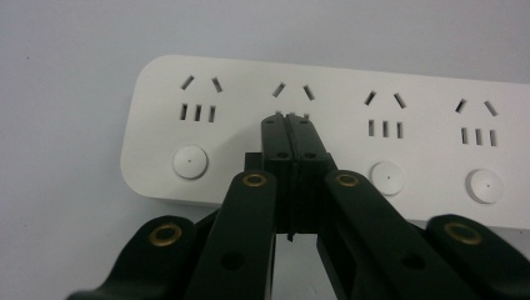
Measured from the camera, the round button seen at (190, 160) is 4.6 in away.
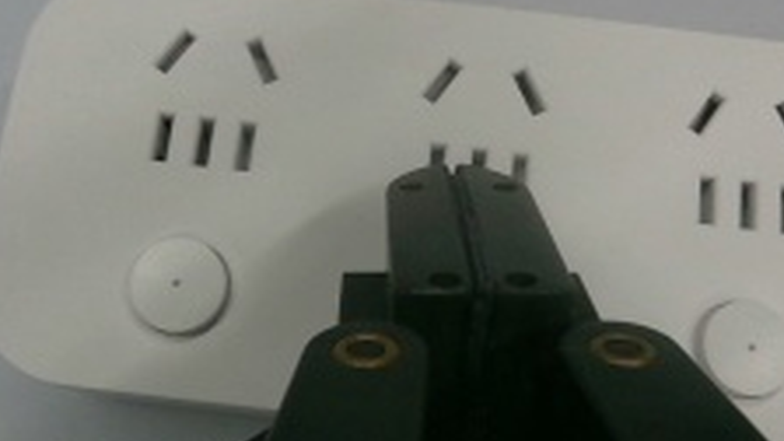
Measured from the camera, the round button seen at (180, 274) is 4.4 in away.
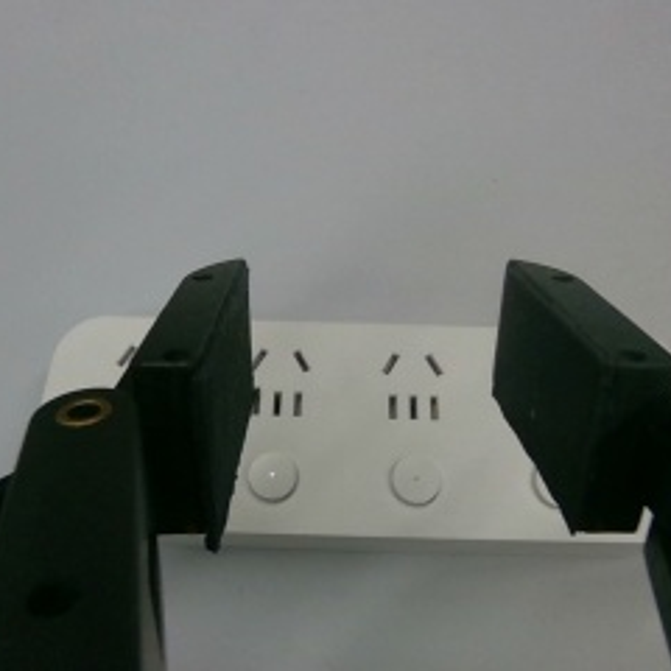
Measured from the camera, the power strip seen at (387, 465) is 7.1 in away.
